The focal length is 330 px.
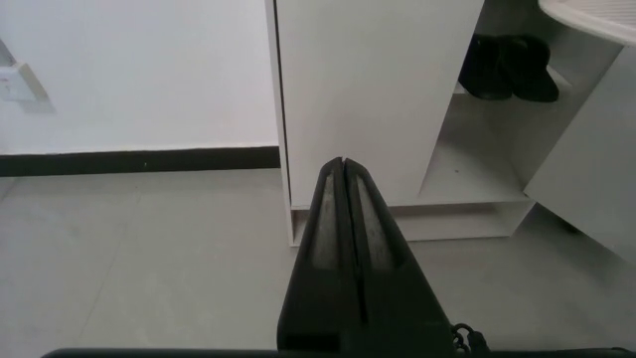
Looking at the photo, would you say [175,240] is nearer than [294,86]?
No

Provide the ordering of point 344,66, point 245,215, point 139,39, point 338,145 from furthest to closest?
point 245,215 → point 139,39 → point 338,145 → point 344,66

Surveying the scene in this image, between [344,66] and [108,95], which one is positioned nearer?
[344,66]

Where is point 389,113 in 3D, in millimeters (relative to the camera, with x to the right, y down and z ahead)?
(106, -100, 479)

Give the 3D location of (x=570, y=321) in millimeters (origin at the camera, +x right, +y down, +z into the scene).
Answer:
(491, 270, 624)

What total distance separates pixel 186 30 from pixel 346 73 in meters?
0.397

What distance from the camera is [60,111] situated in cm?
74.8

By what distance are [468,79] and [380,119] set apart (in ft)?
0.590

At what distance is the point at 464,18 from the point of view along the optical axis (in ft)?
1.284

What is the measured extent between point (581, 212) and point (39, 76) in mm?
1096

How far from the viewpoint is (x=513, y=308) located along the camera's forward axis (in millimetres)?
639

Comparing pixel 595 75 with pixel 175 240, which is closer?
pixel 595 75

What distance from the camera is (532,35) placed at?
22.49 inches

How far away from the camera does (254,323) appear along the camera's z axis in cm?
61.1

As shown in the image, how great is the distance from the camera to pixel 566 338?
0.603m

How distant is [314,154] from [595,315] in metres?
0.638

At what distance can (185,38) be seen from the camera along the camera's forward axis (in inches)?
25.60

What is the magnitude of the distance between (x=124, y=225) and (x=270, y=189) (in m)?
0.352

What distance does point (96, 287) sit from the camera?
0.660m

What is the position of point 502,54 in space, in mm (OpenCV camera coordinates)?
(324, -223, 567)

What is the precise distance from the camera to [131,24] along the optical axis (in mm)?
628

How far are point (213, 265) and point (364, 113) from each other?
0.456 m

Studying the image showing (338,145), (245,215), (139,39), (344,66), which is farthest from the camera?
(245,215)
